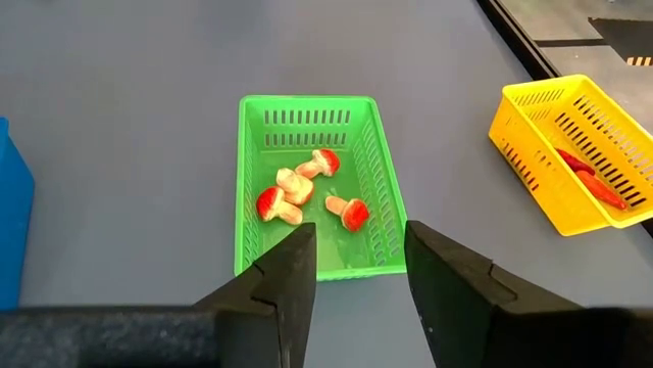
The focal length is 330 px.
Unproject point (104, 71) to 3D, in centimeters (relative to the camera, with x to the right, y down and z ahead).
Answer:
(-23.1, -11.8, 34.1)

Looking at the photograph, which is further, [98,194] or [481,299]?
[98,194]

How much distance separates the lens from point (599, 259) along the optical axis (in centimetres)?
29.4

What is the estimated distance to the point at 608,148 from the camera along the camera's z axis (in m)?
0.33

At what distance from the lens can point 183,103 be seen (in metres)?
0.33

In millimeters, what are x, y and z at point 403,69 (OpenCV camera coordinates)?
(95, -141, 402)

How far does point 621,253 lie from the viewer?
0.30 metres

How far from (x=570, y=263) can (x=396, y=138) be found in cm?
19.2

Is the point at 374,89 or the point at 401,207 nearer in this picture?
the point at 401,207

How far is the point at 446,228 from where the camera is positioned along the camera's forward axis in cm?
29.2

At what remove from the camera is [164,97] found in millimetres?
331

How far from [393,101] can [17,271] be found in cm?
35.5

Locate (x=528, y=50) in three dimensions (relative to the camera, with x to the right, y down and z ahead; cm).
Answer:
(26.8, -17.6, 43.3)

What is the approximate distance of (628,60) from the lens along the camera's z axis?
6.410 feet

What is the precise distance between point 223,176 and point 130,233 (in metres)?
0.09

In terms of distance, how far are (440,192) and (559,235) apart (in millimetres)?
115

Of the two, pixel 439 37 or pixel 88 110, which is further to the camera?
pixel 439 37

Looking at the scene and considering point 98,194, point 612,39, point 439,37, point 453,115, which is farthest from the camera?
point 612,39

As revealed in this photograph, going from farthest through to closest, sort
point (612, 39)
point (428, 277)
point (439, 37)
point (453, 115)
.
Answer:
point (612, 39) → point (439, 37) → point (453, 115) → point (428, 277)

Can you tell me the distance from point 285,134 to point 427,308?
0.763ft

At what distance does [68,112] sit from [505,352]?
0.38 metres

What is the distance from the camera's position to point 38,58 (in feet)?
1.11

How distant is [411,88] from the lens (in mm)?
385
